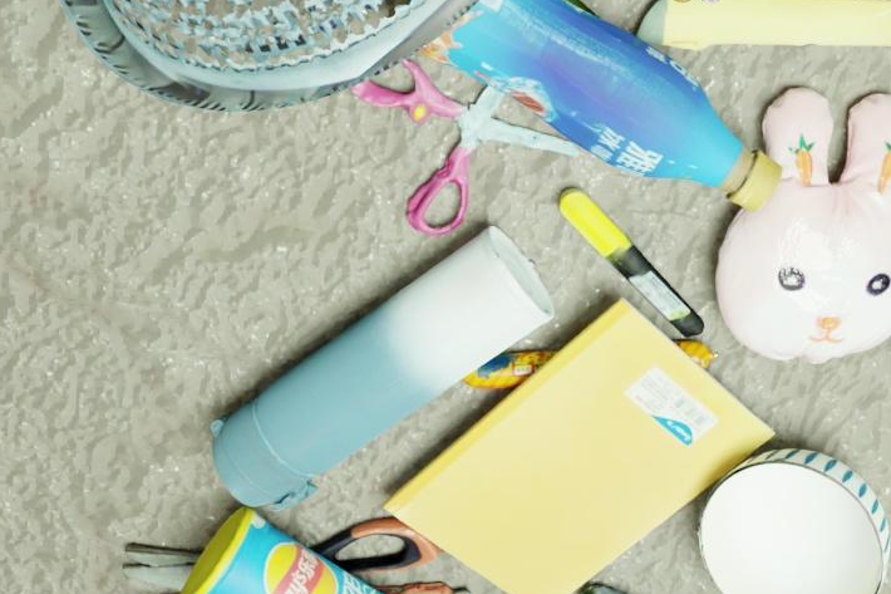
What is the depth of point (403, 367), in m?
0.64
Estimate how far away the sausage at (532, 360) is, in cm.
70.4
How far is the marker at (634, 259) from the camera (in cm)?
68.4
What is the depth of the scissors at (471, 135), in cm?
64.5
